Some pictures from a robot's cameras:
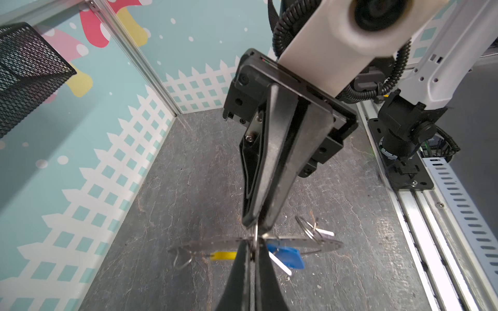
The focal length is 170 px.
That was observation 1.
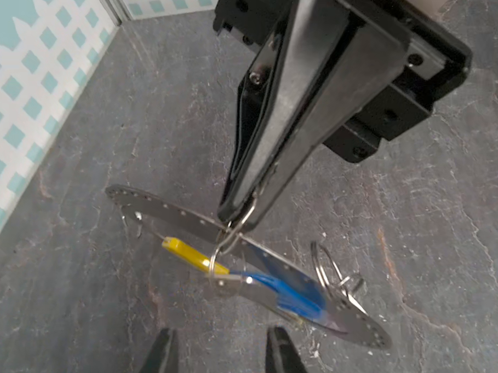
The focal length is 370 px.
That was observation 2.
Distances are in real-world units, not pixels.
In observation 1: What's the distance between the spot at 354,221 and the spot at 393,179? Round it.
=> 5 inches
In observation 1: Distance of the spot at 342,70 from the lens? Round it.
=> 4 inches
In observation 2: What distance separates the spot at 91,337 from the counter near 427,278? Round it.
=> 14 inches
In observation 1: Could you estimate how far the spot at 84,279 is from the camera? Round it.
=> 18 inches
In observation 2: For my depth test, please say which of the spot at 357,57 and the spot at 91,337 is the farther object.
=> the spot at 91,337
